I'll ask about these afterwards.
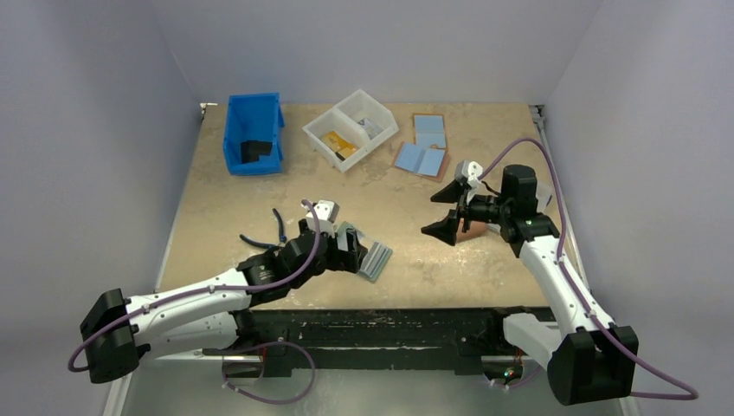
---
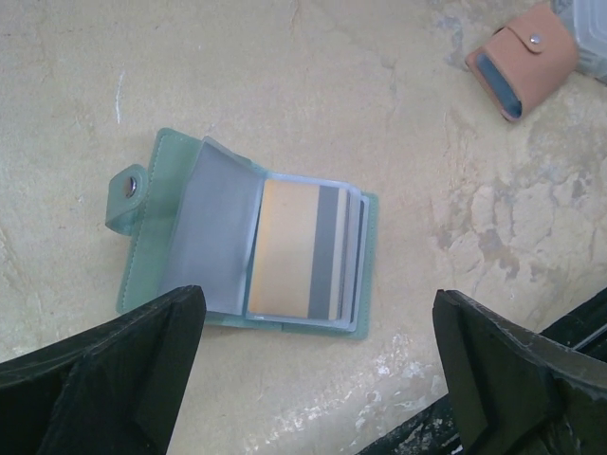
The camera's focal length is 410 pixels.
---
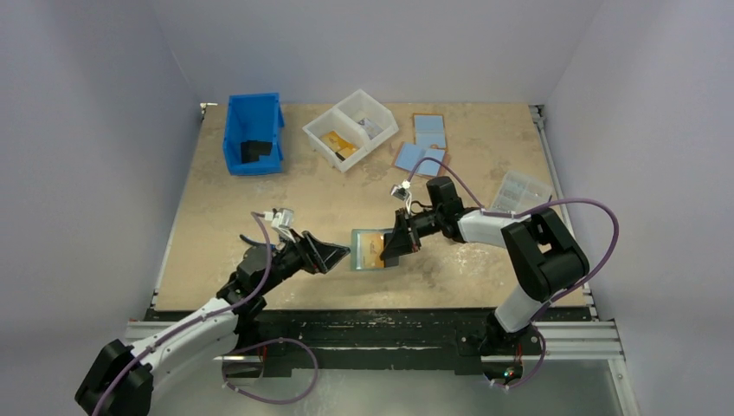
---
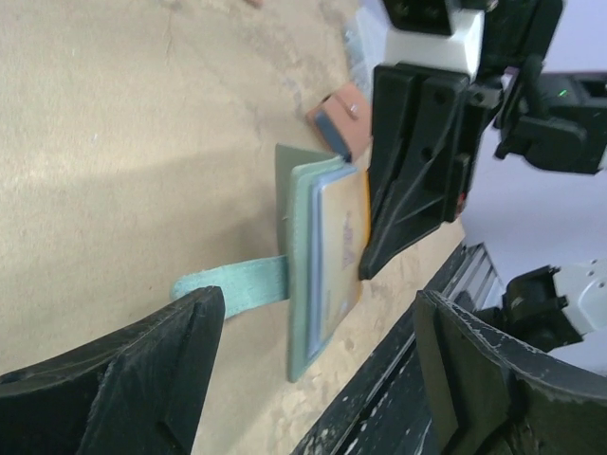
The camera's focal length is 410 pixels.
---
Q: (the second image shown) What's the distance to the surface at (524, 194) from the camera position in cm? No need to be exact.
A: 35 cm
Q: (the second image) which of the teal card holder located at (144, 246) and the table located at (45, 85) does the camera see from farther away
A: the table
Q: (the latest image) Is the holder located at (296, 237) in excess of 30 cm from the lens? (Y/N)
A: N
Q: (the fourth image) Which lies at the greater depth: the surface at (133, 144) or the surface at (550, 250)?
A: the surface at (550, 250)
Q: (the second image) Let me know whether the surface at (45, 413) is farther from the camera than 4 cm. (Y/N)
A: Y
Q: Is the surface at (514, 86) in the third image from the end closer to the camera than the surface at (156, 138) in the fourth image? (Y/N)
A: N
